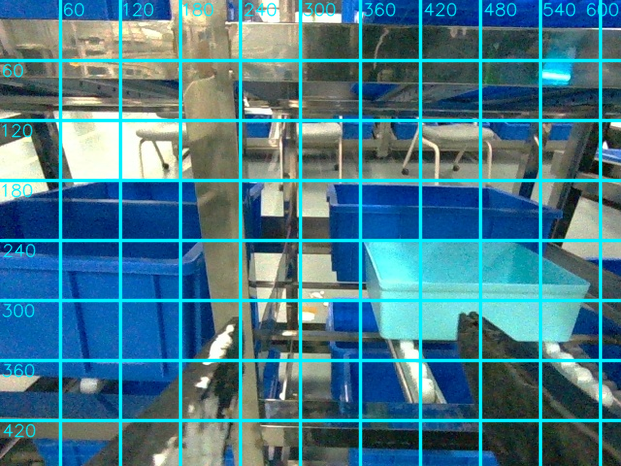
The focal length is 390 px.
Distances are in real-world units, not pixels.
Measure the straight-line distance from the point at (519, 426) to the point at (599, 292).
90.4 centimetres
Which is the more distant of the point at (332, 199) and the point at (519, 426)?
The point at (332, 199)
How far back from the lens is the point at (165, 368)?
48.5 centimetres
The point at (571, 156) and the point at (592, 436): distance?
113.9 centimetres
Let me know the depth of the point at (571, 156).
99.5 centimetres
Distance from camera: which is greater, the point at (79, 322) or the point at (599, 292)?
The point at (599, 292)
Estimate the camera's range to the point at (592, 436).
6.2 centimetres
